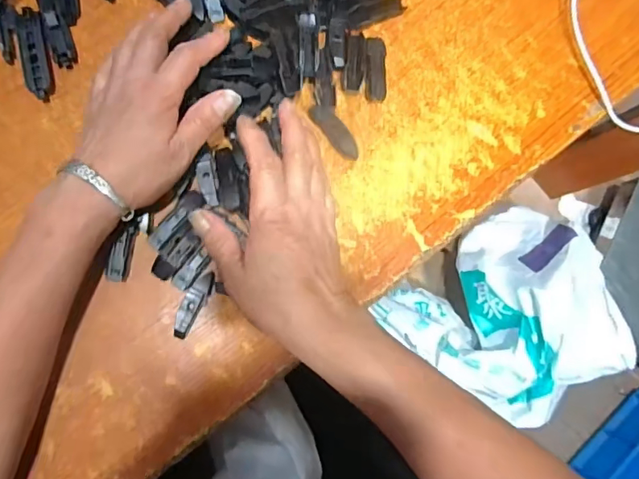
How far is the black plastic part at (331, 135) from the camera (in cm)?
39.0
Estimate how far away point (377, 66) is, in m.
0.394
